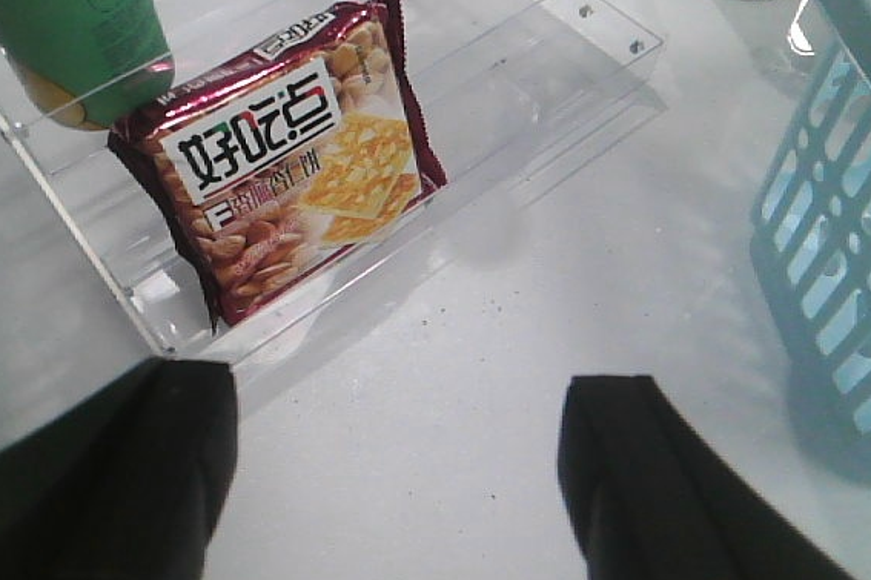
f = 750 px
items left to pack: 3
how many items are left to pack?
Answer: there are 3 items left to pack.
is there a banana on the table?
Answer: no, there's no banana in view.
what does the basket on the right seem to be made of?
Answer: it looks like it's made of plastic.
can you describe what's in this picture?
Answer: a maroon-edged snack packet with chinese writing sits in a clear tray next to a green object, with a light blue basket on the right and two dark gripper fingers at the bottom.
How wide should I open the fingers to get around the maroon-edged snack packet at pixel (294, 155)?
Answer: 135 millimetres
